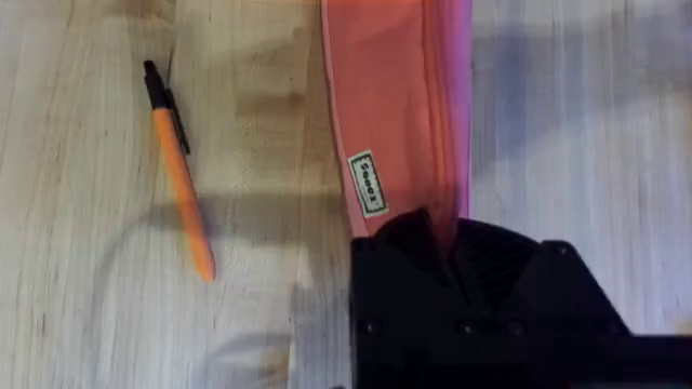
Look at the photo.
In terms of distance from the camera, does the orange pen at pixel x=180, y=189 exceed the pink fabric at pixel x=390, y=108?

yes

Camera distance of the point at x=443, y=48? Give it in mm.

187 millimeters

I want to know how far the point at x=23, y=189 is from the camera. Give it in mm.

241 millimeters

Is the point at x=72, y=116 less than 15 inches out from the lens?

yes

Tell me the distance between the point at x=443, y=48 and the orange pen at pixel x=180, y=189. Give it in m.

0.174 meters

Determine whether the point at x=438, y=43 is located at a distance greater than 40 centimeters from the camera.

no

